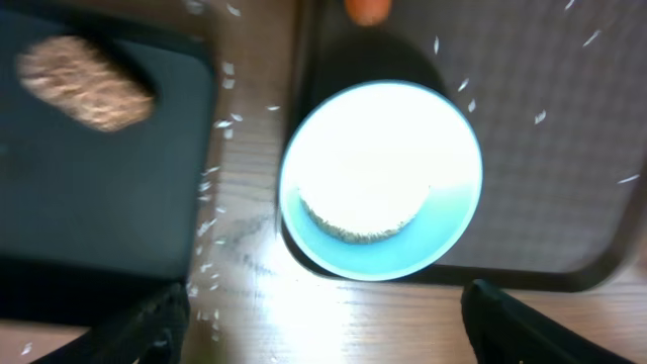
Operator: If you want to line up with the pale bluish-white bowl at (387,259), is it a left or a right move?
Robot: Right.
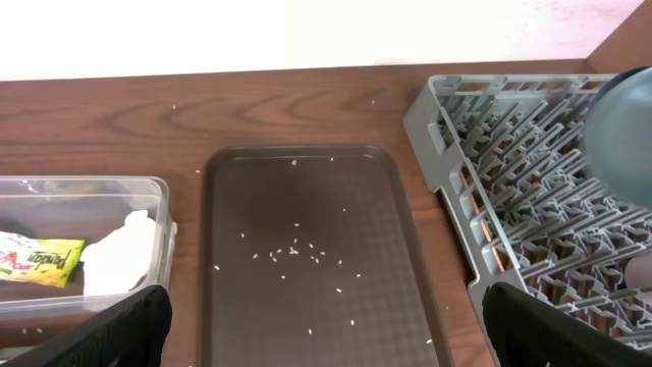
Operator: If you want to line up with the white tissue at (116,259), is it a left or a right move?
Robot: Left.
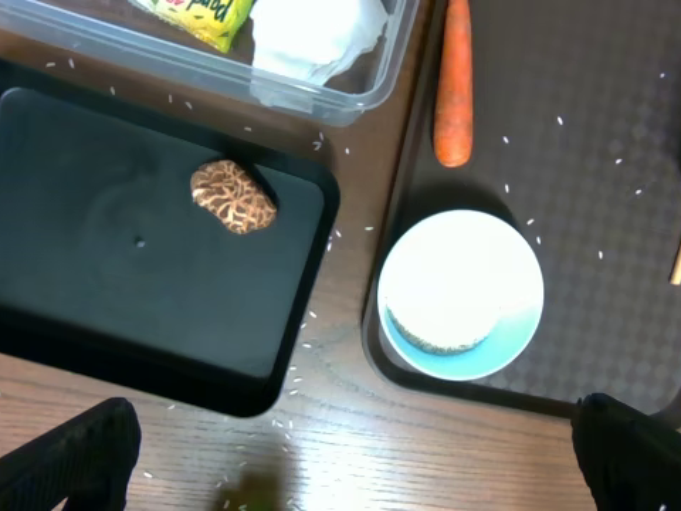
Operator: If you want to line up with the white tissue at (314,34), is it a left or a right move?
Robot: Left.
